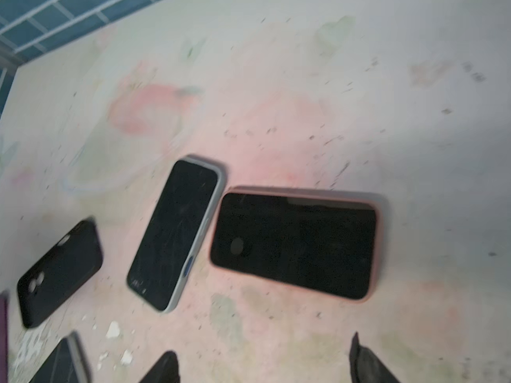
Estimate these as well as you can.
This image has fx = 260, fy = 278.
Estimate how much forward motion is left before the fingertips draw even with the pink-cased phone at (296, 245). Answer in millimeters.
125
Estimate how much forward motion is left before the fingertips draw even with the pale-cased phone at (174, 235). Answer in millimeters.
178
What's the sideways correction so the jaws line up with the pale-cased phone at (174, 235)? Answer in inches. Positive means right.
-3.5
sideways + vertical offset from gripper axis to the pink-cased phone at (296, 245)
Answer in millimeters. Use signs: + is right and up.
+31, -36
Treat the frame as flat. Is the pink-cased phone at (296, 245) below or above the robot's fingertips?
above
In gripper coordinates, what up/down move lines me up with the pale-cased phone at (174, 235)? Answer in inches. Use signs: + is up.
-2.3
